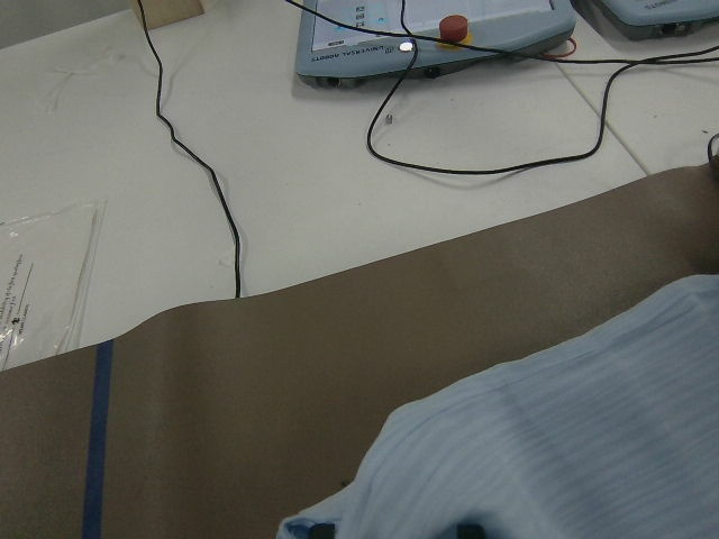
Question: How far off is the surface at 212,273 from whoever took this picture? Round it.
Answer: 46 centimetres

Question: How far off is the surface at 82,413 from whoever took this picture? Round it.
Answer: 28 centimetres

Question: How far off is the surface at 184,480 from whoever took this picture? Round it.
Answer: 25 centimetres

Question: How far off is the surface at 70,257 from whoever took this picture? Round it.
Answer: 50 centimetres

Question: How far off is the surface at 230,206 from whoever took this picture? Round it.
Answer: 51 centimetres

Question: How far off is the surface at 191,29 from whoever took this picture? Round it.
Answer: 73 centimetres

